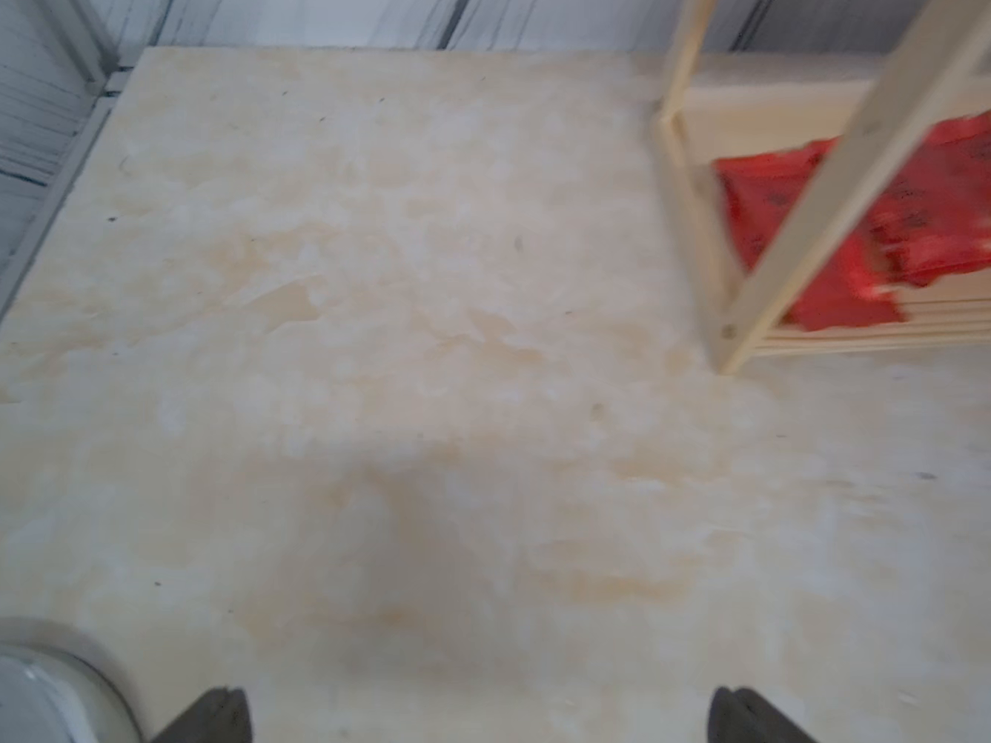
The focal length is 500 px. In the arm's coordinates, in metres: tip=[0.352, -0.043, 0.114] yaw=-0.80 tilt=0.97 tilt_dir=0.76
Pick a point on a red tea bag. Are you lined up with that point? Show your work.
Red tea bag: at (844, 297)
Going straight down, the gripper lands at: (463, 706)
Error right in the image ~ 0.171 m
Error up in the image ~ 0.150 m
Image right, in the arm's axes = (cos(yaw), sin(yaw)) = (cos(-0.80), sin(-0.80)) = (0.697, -0.717)
Image up, in the arm's axes = (-sin(yaw), cos(yaw)) = (0.717, 0.697)
Move = error right * image right + error up * image up = 0.171 * (0.697, -0.717) + 0.150 * (0.717, 0.697) = (0.227, -0.018) m
Target = tip + move = (0.352, -0.043) + (0.227, -0.018) = (0.579, -0.061) m
Distance to move = sqrt(0.227**2 + (-0.018)**2) = 0.228 m
Lined up (within 0.02 m)? 0.228 >= 0.02, so no
